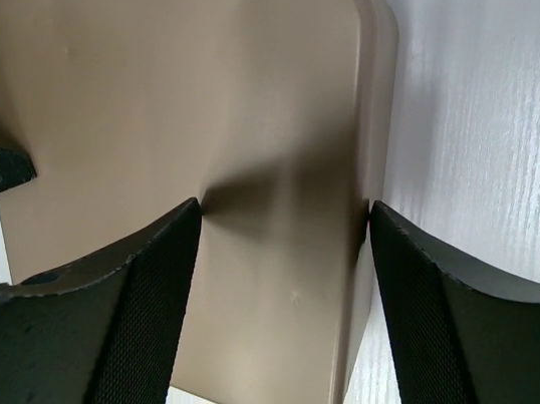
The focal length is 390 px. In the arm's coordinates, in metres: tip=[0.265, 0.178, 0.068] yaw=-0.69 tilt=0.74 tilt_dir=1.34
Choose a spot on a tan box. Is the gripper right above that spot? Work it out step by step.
Tan box: at (155, 85)
Going straight down, the gripper lands at: (284, 209)
Gap right in the image ≈ -0.045 m
Gap up in the image ≈ 0.046 m
Image right, in the arm's axes = (cos(yaw), sin(yaw)) = (cos(-0.69), sin(-0.69)) = (0.771, -0.637)
Image up, in the arm's axes = (-sin(yaw), cos(yaw)) = (0.637, 0.771)
Move = gap right * image right + gap up * image up = -0.045 * (0.771, -0.637) + 0.046 * (0.637, 0.771) = (-0.005, 0.064) m
New position = tip + move = (0.265, 0.178) + (-0.005, 0.064) = (0.260, 0.242) m
Length of the move = sqrt((-0.005)^2 + 0.064^2) = 0.064 m
Lined up (within 0.02 m)? 0.064 >= 0.02, so no
